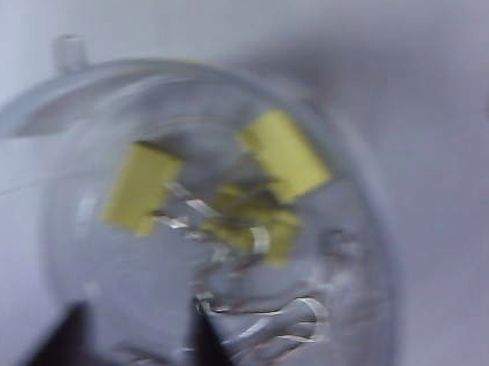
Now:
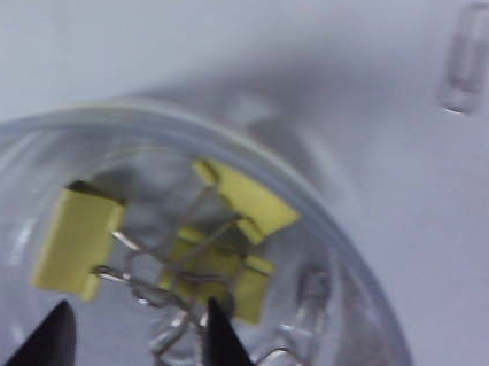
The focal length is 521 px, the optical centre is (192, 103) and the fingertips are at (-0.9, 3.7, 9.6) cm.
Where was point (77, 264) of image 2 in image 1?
[137, 206]
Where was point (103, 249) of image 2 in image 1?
[159, 195]
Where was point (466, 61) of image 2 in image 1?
out of view
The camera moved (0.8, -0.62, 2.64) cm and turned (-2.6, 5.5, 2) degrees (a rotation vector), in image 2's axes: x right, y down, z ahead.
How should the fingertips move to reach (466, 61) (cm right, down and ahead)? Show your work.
Match in image 1: out of view, so can't triangulate
Estimated depth ~ 13.4 cm
Right of the camera = (x - centre x) * depth / focal length = (466 - 192) * 13.4 / 521 = 7.0 cm
Down from the camera = (y - centre y) * depth / focal length = (61 - 103) * 13.4 / 521 = -1.1 cm
Offset = (right, down, depth) - fingertips = (7.0, -1.1, 13.4) - (-0.9, 3.7, 9.6) = (7.9, -4.8, 3.8) cm
Between the fingers? no
